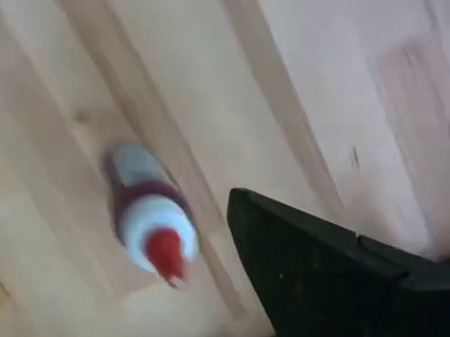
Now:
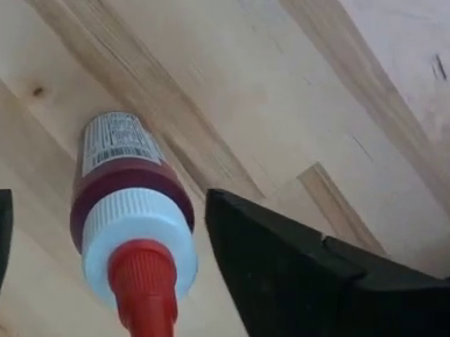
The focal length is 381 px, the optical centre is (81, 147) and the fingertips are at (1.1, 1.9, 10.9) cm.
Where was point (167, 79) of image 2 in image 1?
[176, 130]
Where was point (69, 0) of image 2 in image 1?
[118, 61]
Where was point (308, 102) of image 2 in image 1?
[268, 162]
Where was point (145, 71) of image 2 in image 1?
[161, 121]
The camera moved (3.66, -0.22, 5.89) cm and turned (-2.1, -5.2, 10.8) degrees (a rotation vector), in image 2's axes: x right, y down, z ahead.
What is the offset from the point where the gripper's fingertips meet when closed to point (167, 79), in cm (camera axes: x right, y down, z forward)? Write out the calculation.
Match in image 1: (176, 130)
Lens distortion: small
Corrected for the turn = (176, 130) rotated by (2.1, 5.2, -10.8) degrees = (207, 94)
Shift in x = 207 - 167 = 40 px
Pixels from centre = 207 - 81 = 126 px
Depth = (focal length * move right - pixels from centre * move ahead) / shift = (381 * 3.66 - 126 * 5.89) / 40 = (1394.46 - 742.14) / 40 = 652.32 / 40 = 16.3 cm
Right of the camera = (x - centre x) * depth / focal length = (167 - 81) * 16.3 / 381 = 3.7 cm
Down from the camera = (y - centre y) * depth / focal length = (79 - 147) * 16.3 / 381 = -2.9 cm
Offset = (right, down, depth) - fingertips = (3.7, -2.9, 16.3) - (1.1, 1.9, 10.9) = (2.6, -4.8, 5.4) cm
Would the fingertips close on that exact spot? no
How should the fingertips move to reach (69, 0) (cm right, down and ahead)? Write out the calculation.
Match in image 1: (118, 61)
Lens distortion: small
Corrected for the turn = (118, 61) rotated by (2.1, 5.2, -10.8) degrees = (135, 36)
Shift in x = 135 - 69 = 66 px
Pixels from centre = 135 - 81 = 54 px
Depth = (focal length * move right - pixels from centre * move ahead) / shift = (381 * 3.66 - 54 * 5.89) / 66 = (1394.46 - 318.06) / 66 = 1076.4 / 66 = 16.3 cm
Right of the camera = (x - centre x) * depth / focal length = (69 - 81) * 16.3 / 381 = -0.5 cm
Down from the camera = (y - centre y) * depth / focal length = (0 - 147) * 16.3 / 381 = -6.3 cm
Offset = (right, down, depth) - fingertips = (-0.5, -6.3, 16.3) - (1.1, 1.9, 10.9) = (-1.6, -8.2, 5.4) cm
Would the fingertips close on that exact spot? no
